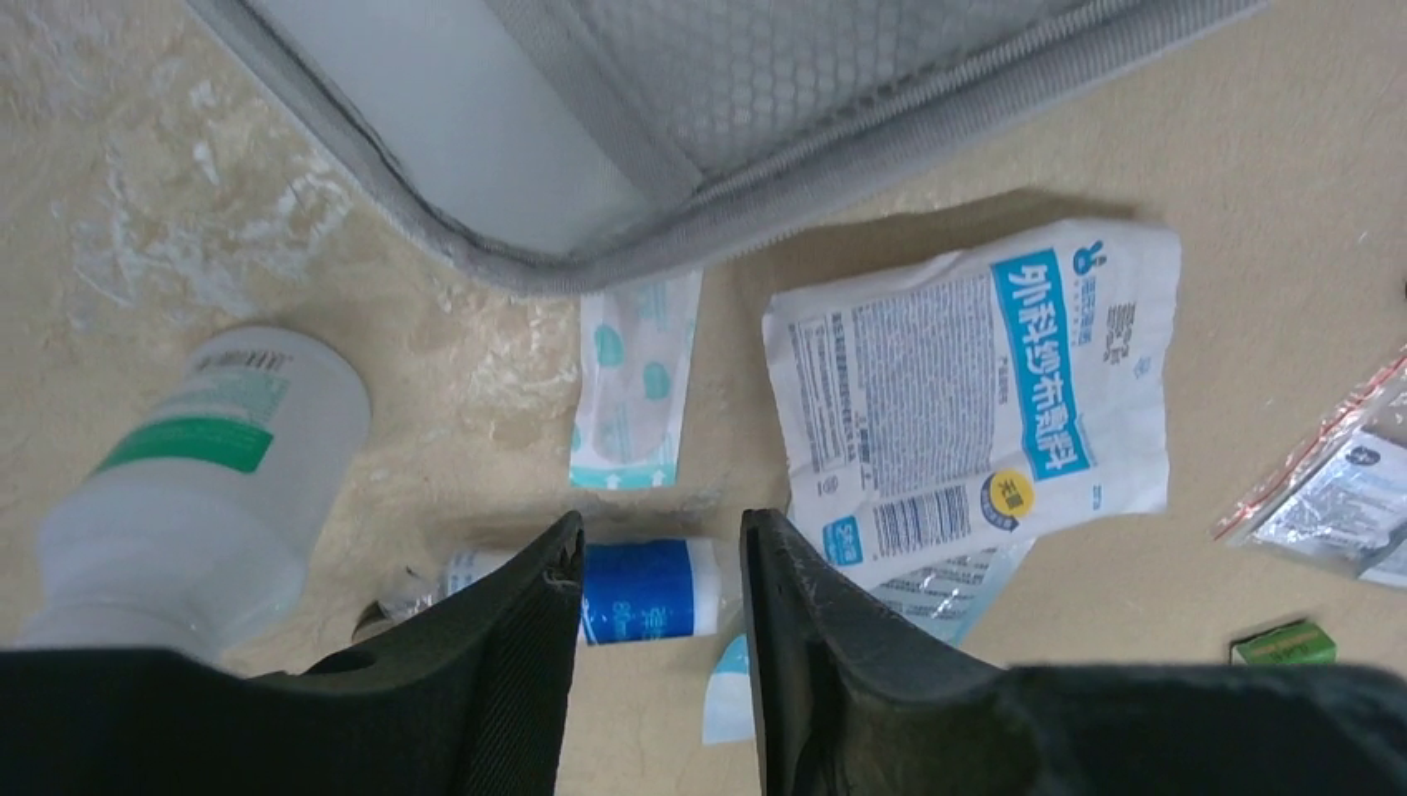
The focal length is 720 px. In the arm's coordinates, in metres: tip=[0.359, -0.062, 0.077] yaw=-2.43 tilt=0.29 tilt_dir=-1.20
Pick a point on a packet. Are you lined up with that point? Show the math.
Packet: pixel (964, 368)
Spot straight below the gripper: (663, 381)
Error right in the picture ≈ 0.079 m
Error up in the picture ≈ 0.010 m
Picture right, in the arm's axes = (cos(yaw), sin(yaw)) = (cos(-2.43), sin(-2.43)) = (-0.757, -0.653)
Picture up, in the arm's axes = (-sin(yaw), cos(yaw)) = (0.653, -0.757)
Move = error right * picture right + error up * picture up = 0.079 * (-0.757, -0.653) + 0.010 * (0.653, -0.757) = (-0.053, -0.059) m
Target = tip + move = (0.359, -0.062) + (-0.053, -0.059) = (0.306, -0.121) m
Distance to move = sqrt((-0.053)^2 + (-0.059)^2) = 0.079 m
Lined up (within 0.02 m)? 0.079 >= 0.02, so no
